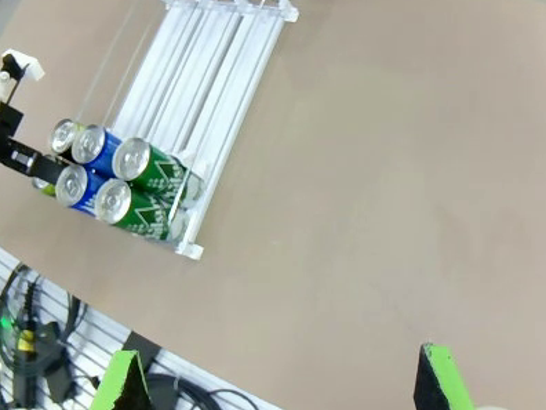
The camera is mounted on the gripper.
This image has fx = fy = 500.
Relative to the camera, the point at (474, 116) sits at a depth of 22.2 in.
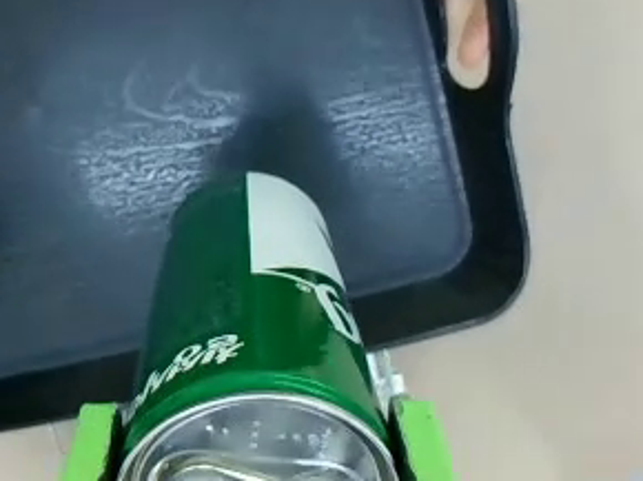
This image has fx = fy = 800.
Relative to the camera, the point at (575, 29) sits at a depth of 21.0 in.
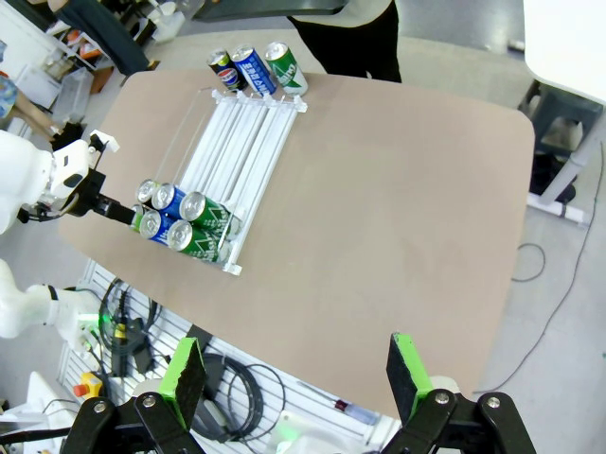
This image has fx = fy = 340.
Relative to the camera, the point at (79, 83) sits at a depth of 98.8 in.
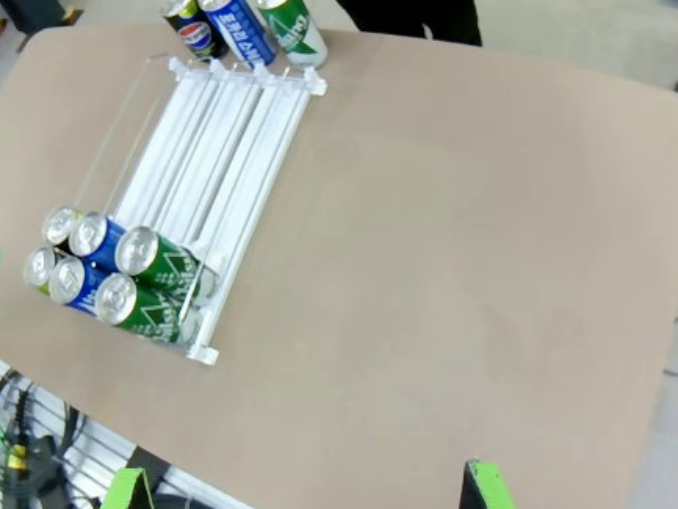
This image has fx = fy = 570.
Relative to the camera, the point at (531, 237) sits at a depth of 22.5 in.
